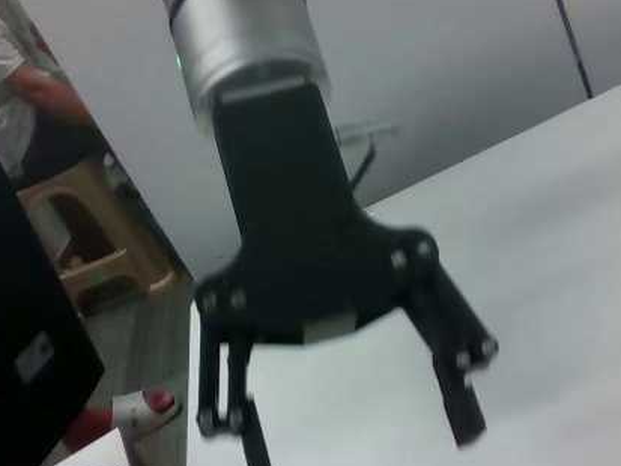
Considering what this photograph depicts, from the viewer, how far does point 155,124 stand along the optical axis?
2.565 feet

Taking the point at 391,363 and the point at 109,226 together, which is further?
the point at 109,226

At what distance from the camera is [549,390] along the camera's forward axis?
0.496 meters

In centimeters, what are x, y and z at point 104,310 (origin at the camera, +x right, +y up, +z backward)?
(-60.3, -22.6, -264.1)

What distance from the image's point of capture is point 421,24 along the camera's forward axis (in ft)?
2.516

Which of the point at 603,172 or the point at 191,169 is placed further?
the point at 191,169

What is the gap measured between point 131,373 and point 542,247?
1776 millimetres

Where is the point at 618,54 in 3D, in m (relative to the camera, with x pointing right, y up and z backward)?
(0.257, 0.148, -0.787)

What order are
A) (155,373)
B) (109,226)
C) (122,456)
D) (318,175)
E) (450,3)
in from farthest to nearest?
(109,226)
(155,373)
(122,456)
(450,3)
(318,175)

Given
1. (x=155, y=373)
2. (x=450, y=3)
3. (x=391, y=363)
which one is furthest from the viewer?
(x=155, y=373)

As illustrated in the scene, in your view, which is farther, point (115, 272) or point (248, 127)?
point (115, 272)

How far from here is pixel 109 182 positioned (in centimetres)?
256.6

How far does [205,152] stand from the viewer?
31.27 inches

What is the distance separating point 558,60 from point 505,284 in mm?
276

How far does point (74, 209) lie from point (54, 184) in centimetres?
13.6

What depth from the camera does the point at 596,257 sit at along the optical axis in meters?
0.574

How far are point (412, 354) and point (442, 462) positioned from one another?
0.103 m

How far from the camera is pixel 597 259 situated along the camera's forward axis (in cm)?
57.3

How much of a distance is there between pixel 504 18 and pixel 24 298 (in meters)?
0.514

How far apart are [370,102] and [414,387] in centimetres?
31.9

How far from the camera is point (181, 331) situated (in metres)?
2.318

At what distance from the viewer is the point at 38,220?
104.58 inches

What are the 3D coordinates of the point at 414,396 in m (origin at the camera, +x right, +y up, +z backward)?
(0.062, -0.098, -0.542)
